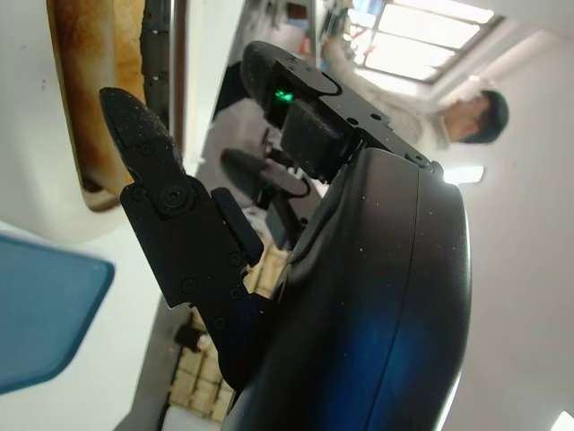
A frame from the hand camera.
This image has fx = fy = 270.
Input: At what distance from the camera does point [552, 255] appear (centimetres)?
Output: Around 187.4 cm.
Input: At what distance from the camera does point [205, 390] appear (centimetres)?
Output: Around 309.9 cm.
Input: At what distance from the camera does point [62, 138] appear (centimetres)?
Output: Around 10.4 cm.
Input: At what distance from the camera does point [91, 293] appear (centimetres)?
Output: Around 38.4 cm.
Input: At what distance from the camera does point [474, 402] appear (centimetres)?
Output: Around 206.6 cm.
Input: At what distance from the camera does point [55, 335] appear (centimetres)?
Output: Around 34.4 cm.
